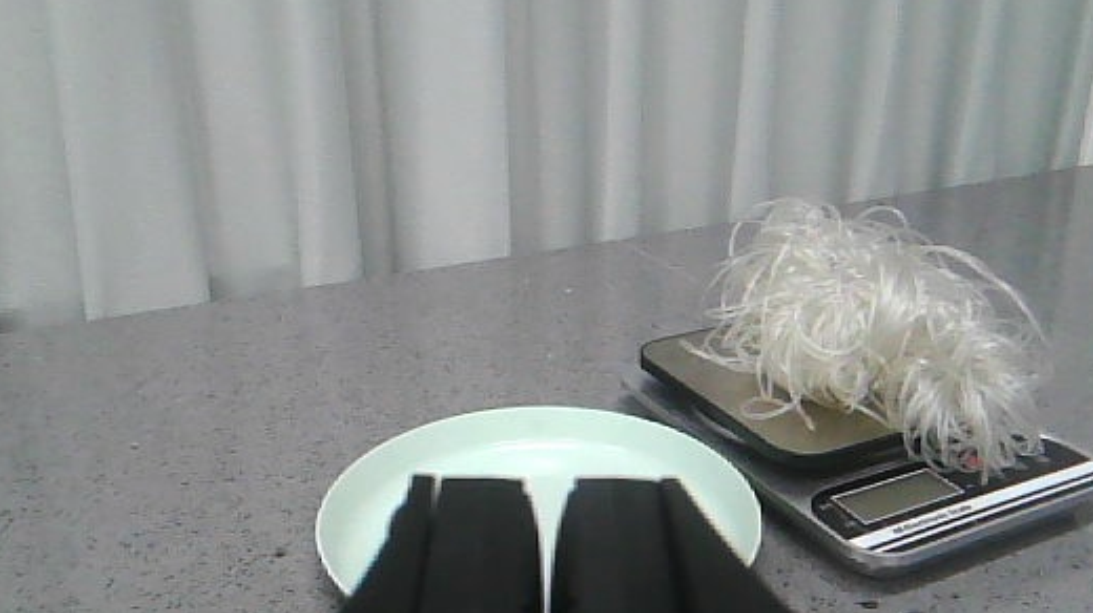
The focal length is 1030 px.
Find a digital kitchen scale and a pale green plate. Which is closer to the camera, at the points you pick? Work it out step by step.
Digital kitchen scale: at (837, 477), depth: about 45.1 cm
Pale green plate: at (543, 446), depth: about 50.7 cm
Depths: 45.1 < 50.7
Closer: digital kitchen scale
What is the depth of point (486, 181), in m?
0.807
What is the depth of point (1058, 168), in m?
1.084
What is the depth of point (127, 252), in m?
0.704
